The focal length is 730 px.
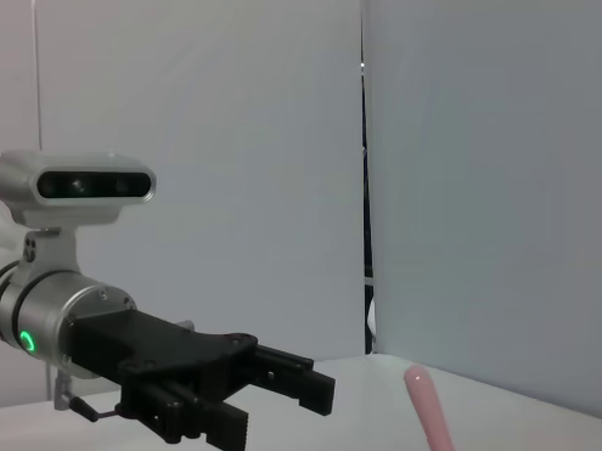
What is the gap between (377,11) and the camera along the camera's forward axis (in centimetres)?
96.3

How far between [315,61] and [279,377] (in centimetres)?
62.7

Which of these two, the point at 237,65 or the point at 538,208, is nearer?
the point at 538,208

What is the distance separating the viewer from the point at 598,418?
698 millimetres

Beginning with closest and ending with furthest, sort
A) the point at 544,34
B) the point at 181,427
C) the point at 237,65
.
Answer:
the point at 181,427 < the point at 544,34 < the point at 237,65

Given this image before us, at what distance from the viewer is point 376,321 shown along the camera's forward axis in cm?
101.7

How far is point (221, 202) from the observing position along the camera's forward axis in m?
0.916

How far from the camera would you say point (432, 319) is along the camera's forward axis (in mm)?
908

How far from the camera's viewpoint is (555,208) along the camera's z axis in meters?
0.725

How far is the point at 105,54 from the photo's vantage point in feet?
2.809

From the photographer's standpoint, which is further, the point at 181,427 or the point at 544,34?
the point at 544,34

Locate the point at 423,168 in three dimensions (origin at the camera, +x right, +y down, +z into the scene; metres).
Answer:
(0.151, -0.070, 0.899)

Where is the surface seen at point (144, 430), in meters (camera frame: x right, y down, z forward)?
(-0.146, 0.191, 0.693)

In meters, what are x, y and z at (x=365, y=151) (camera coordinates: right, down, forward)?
(0.087, -0.101, 0.994)

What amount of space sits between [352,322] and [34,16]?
53.9 cm

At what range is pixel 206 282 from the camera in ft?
2.992

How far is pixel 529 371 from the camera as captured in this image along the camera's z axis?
0.771 meters

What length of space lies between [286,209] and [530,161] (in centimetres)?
32.7

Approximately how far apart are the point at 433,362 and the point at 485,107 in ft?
1.057

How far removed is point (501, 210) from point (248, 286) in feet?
1.084

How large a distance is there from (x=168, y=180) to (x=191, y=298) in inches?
5.77

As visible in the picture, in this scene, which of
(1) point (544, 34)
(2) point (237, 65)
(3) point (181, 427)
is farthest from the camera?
(2) point (237, 65)

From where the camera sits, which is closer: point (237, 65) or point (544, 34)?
point (544, 34)
